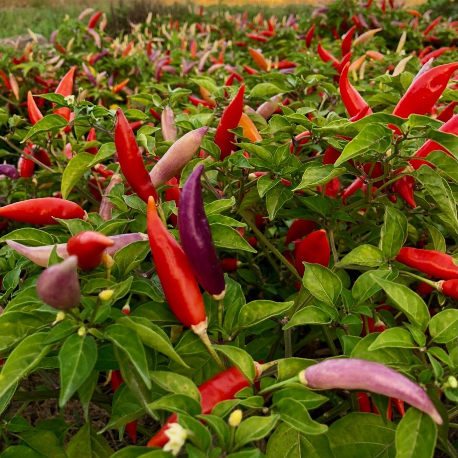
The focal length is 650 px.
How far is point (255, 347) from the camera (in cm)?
39.5
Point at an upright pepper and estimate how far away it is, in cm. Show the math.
Location: (199, 237)
Edges: (189, 175), (214, 298)
Span in pixels = sqrt((214 - 189)^2 + (298 - 175)^2) = 126 px
Physical span: about 5.8 cm
Depth = focal length * physical span / span in pixels = 650 * 5.8 / 126 = 29.9 cm
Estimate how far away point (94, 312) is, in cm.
27.8
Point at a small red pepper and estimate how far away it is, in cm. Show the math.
Location: (132, 159)
Edges: (116, 110), (147, 201)
Span in pixels = sqrt((147 - 116)^2 + (201 - 110)^2) = 96 px
Physical span: about 5.2 cm
Depth = focal length * physical span / span in pixels = 650 * 5.2 / 96 = 35.2 cm
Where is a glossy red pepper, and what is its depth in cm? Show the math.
Location: (208, 399)
Edges: (147, 446), (257, 374)
Span in pixels = sqrt((257 - 147)^2 + (446 - 374)^2) = 131 px
Physical span: about 5.9 cm
Depth = focal length * physical span / span in pixels = 650 * 5.9 / 131 = 29.3 cm
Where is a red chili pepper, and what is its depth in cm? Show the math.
Location: (175, 272)
Edges: (148, 200), (195, 325)
Span in pixels = sqrt((195 - 148)^2 + (325 - 200)^2) = 134 px
Physical span: about 6.3 cm
Depth = focal length * physical span / span in pixels = 650 * 6.3 / 134 = 30.6 cm
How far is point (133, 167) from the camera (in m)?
0.35
